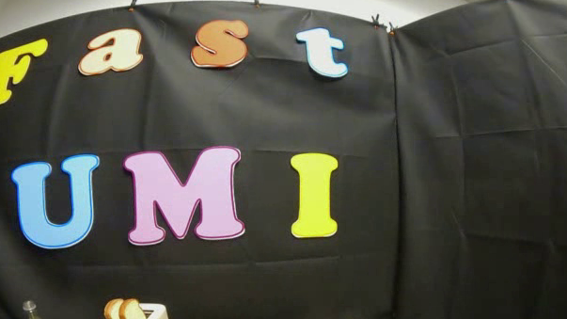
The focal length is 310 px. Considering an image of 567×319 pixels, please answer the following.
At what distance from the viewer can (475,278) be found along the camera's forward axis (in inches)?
30.91

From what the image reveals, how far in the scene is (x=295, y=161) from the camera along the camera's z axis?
3.403 ft

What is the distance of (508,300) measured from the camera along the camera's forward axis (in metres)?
0.65

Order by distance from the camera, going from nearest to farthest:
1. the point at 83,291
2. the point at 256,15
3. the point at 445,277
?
the point at 83,291, the point at 445,277, the point at 256,15

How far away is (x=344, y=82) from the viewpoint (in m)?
1.20

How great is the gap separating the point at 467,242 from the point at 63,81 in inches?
61.19

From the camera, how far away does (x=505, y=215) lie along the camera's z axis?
76.1cm

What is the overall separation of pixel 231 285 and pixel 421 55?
1.35m

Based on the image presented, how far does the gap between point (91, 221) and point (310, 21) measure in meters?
1.23

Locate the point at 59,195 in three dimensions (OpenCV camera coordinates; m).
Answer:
(-0.705, 0.073, 0.755)

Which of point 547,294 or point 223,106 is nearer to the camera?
point 547,294

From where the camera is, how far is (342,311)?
37.45 inches

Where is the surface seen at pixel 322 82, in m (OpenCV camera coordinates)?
(0.150, -0.354, 1.162)

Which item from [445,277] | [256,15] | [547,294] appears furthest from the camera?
[256,15]

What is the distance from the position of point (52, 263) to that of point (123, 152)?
1.521 ft

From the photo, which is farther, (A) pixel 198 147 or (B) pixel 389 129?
(B) pixel 389 129

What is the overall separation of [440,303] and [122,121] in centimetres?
130.6

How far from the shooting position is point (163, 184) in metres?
0.87

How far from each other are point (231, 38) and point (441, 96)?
33.81 inches

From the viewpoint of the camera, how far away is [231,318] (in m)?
0.83

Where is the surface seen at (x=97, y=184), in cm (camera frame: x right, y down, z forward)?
(-57.2, 5.2, 80.4)

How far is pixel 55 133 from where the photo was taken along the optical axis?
0.79 metres

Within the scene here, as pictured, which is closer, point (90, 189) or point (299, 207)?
point (90, 189)
